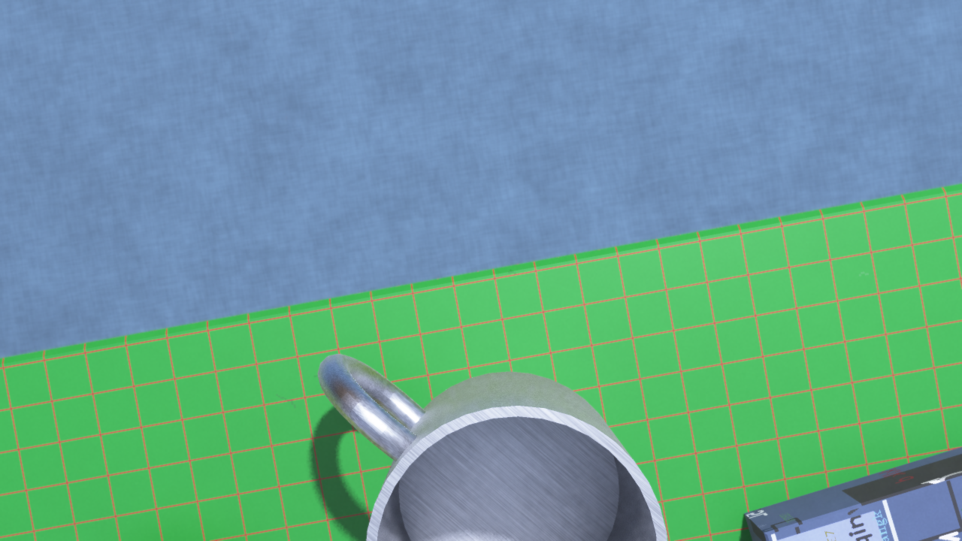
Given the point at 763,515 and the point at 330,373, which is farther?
the point at 763,515

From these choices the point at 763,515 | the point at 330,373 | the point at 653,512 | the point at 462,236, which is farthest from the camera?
the point at 462,236

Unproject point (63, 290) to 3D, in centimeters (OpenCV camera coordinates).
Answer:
(-42.8, 2.0, 142.4)

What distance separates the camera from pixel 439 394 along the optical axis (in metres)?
0.50

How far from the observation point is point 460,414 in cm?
39.8

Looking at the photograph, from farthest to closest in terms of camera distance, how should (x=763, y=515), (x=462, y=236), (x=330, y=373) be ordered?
(x=462, y=236)
(x=763, y=515)
(x=330, y=373)

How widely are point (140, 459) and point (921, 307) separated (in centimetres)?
28.9

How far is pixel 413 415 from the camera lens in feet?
1.55

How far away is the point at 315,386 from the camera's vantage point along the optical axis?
50.5 cm

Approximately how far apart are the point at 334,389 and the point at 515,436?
0.11 m

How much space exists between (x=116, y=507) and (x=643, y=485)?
0.21m

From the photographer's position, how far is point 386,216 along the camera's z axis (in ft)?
4.67

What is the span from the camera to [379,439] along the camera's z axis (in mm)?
407

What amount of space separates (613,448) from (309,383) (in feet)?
0.50

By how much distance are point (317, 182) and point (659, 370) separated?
95.5 centimetres

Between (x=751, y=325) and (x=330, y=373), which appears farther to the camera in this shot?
(x=751, y=325)

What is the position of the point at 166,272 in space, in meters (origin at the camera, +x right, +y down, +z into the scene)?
(-0.322, 0.002, 1.424)

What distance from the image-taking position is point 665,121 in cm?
142.2

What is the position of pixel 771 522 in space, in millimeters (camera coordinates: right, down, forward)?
(100, 87, 480)

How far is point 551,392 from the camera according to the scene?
449mm

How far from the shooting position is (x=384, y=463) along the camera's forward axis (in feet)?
1.66

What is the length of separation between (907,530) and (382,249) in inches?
39.05
